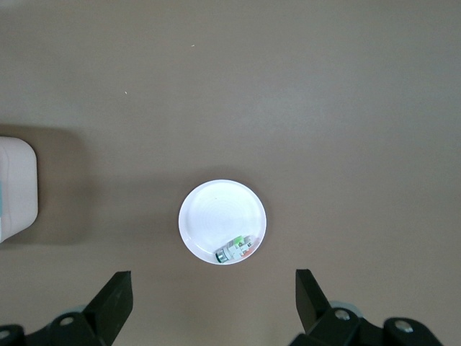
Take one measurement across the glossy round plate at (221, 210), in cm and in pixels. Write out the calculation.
Real size ≈ 18.5 cm
Edges: (178, 222), (266, 222)
Apparent size = 266 - 178 = 88 px
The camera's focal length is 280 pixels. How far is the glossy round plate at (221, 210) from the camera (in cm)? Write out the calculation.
Distance = focal length · real size / apparent size = 280 · 18.5 / 88 = 58.9 cm
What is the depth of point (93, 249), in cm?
61.8
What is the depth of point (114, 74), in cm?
57.0
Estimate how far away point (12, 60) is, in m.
0.570
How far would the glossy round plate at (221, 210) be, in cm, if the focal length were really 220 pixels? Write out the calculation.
Distance = focal length · real size / apparent size = 220 · 18.5 / 88 = 46.2 cm
